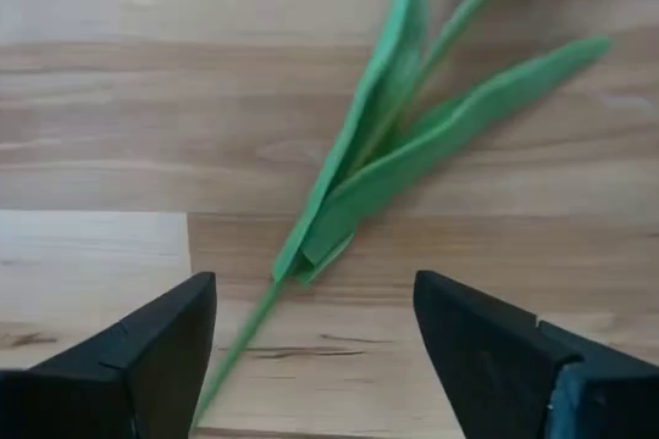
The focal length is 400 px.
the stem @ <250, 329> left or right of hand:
left
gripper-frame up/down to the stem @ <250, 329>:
3.3 centimetres down
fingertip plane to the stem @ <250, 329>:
2.6 centimetres
